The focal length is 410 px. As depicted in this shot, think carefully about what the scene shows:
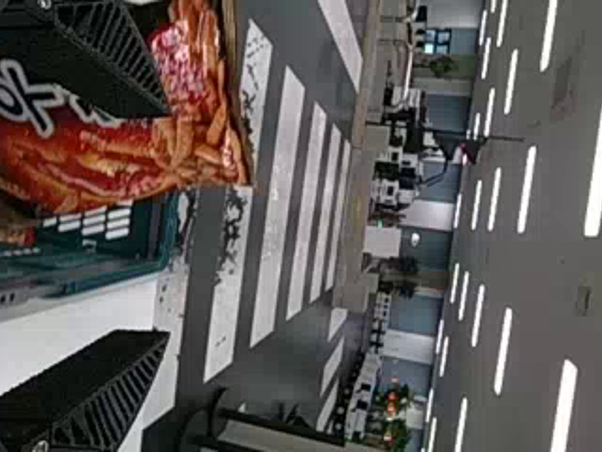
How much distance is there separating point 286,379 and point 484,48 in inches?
487.19

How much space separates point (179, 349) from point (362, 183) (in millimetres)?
5502

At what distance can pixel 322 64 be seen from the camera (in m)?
4.188

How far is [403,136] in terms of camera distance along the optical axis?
29.316 feet

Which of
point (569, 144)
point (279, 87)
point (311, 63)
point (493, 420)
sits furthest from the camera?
point (493, 420)

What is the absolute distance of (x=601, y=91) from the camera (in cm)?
378.8

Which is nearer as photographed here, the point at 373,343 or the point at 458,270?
the point at 458,270

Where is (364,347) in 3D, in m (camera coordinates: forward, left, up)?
(13.796, -2.153, -4.129)

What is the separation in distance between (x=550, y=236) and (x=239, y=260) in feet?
12.395

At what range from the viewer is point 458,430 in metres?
8.337

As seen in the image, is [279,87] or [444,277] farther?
[444,277]

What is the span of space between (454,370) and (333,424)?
3.424 metres

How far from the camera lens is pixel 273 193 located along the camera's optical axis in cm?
330.8

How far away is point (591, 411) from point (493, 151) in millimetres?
6912

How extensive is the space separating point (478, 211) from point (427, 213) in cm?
534.2

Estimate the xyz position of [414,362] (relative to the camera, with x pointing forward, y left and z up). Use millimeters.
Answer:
(14838, -4194, -5024)

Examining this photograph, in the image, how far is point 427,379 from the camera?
1459.4cm

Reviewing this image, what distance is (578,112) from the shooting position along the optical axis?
428.5cm

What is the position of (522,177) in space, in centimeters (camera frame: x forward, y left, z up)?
(625.0, -347.5, 75.4)

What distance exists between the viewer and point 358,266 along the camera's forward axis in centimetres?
766.2

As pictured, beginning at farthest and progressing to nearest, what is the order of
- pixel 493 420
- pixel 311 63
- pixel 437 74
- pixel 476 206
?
1. pixel 437 74
2. pixel 476 206
3. pixel 493 420
4. pixel 311 63

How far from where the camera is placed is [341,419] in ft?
29.120
